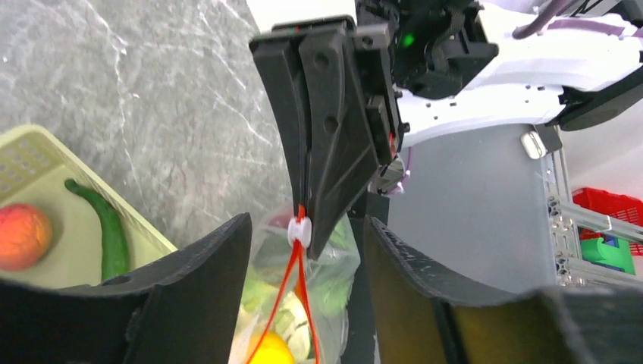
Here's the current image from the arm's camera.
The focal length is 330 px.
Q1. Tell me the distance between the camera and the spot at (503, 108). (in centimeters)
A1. 39.4 cm

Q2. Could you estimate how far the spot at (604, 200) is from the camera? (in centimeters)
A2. 170.7 cm

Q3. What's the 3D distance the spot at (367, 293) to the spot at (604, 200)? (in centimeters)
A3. 188.7 cm

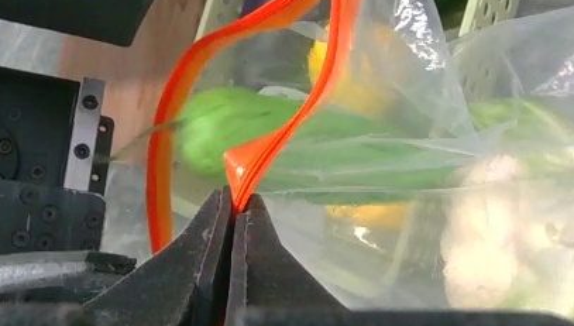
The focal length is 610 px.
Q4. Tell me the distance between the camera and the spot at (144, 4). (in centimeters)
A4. 19.7 cm

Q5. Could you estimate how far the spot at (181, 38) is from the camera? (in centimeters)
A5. 57.4 cm

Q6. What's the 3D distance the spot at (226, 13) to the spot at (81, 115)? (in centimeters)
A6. 26.7 cm

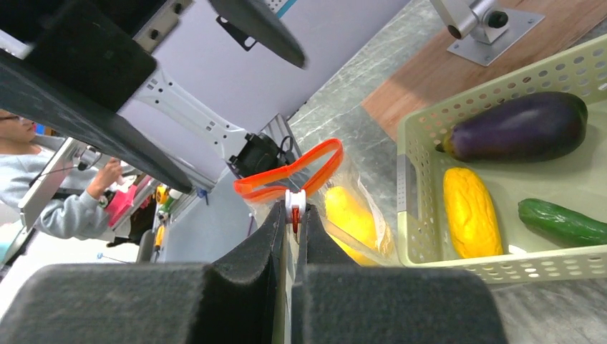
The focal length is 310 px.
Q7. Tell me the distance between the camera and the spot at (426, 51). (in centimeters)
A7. 57.4 cm

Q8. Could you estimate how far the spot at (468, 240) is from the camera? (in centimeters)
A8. 31.0 cm

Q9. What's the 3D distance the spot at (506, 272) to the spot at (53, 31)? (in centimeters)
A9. 35.9 cm

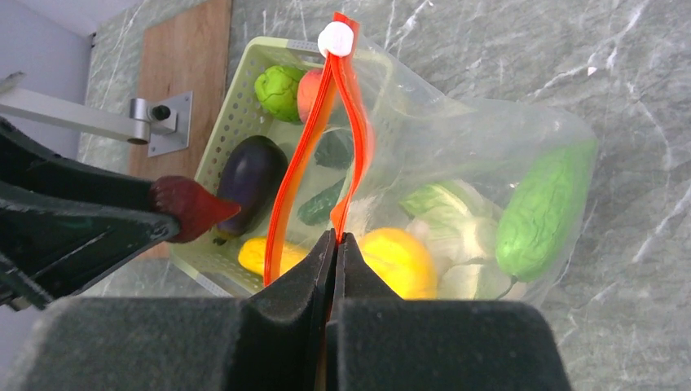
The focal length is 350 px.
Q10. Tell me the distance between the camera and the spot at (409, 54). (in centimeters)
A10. 42.3 cm

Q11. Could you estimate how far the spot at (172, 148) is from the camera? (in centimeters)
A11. 57.8 cm

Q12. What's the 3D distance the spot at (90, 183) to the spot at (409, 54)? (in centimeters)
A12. 34.8 cm

